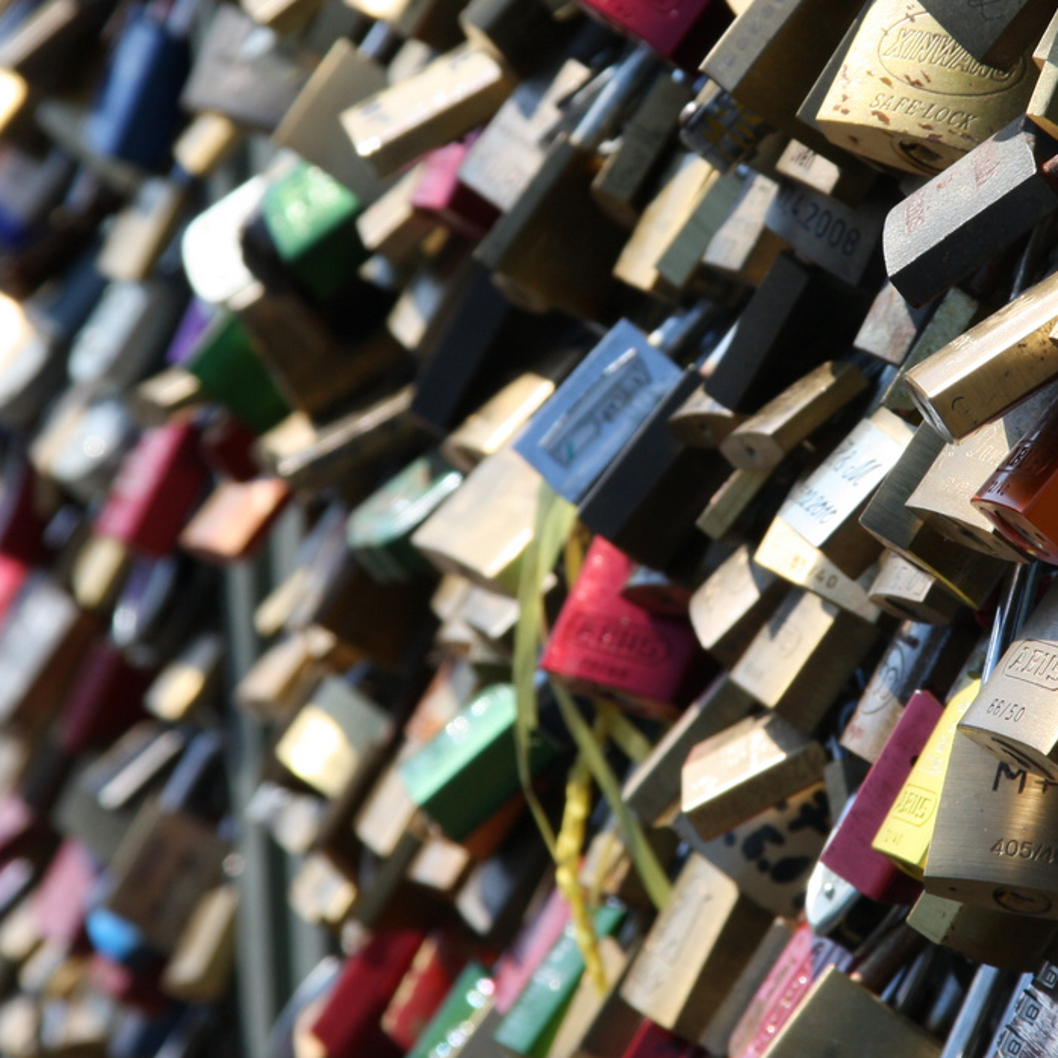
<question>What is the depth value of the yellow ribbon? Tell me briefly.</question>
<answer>Maybe 38.7 in.</answer>
